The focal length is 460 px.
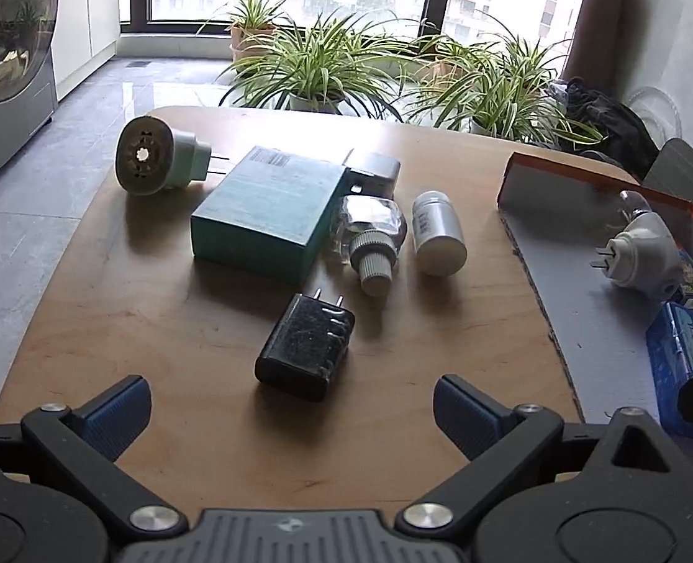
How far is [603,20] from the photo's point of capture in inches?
52.08

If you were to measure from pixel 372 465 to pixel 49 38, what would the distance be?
3.957 ft

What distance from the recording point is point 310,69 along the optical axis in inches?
42.29

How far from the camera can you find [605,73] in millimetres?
1443

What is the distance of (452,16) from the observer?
5.326 ft

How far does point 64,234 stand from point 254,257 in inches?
28.71

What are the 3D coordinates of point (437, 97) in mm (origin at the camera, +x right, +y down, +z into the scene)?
(248, -480, 1141)

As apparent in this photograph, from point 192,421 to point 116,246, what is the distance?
0.130 m

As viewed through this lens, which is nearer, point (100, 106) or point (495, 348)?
point (495, 348)

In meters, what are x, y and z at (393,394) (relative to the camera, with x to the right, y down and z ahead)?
(0.023, 0.054, 0.217)

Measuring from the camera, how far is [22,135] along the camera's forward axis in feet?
3.020

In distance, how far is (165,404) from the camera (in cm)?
19.0

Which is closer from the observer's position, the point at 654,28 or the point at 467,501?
the point at 467,501

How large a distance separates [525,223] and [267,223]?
8.28 inches

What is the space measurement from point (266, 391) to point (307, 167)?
0.508 feet

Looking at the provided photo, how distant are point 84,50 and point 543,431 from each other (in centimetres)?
165.6

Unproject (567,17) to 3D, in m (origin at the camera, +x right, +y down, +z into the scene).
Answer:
(0.986, -1.112, 1.596)

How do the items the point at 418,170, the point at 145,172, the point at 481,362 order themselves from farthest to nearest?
1. the point at 418,170
2. the point at 145,172
3. the point at 481,362

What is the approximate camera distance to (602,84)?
4.818ft

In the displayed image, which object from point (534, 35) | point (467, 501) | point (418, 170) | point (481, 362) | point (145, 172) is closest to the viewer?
point (467, 501)

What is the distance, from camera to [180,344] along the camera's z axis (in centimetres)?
21.5

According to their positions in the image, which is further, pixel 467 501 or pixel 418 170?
pixel 418 170

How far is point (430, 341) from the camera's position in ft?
0.807
